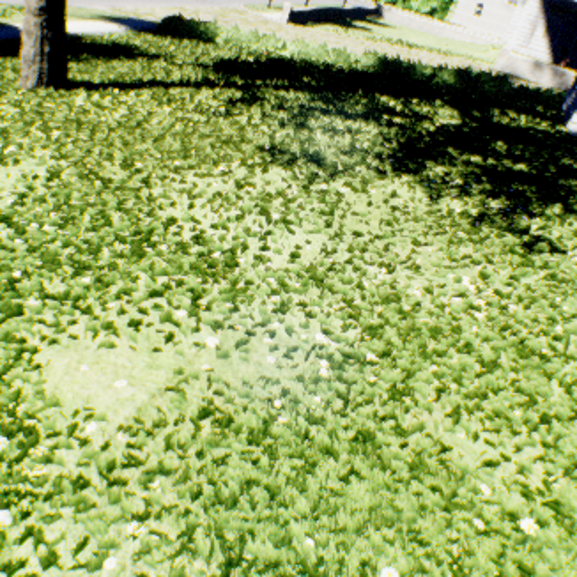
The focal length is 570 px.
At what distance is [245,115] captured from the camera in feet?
34.3

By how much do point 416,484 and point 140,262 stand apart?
10.1ft

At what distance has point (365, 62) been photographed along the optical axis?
17.0 m

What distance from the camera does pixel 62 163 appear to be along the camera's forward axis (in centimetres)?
736

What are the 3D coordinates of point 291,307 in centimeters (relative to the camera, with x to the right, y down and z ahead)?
(3, 14, 500)

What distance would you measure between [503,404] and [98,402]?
2815 millimetres

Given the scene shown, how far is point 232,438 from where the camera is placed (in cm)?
375

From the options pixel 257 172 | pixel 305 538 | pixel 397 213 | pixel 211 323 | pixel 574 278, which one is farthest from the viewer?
pixel 257 172

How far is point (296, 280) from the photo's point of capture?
17.8 feet

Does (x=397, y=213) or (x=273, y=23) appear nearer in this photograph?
(x=397, y=213)

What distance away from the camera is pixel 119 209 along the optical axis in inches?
245

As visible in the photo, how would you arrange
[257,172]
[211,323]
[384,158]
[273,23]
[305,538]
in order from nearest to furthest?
[305,538] < [211,323] < [257,172] < [384,158] < [273,23]

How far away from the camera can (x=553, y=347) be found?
191 inches

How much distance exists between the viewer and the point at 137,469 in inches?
136

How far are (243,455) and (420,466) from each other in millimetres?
1130

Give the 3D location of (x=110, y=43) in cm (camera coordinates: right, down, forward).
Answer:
(-503, -699, 1559)

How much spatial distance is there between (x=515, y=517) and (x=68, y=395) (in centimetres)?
288

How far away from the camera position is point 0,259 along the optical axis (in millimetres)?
5070

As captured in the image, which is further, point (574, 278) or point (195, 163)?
point (195, 163)

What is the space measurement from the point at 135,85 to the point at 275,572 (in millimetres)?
10871

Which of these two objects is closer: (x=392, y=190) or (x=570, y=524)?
(x=570, y=524)

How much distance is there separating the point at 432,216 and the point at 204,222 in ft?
9.79

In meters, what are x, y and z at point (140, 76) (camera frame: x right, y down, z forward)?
(-3.32, -4.80, 12.44)
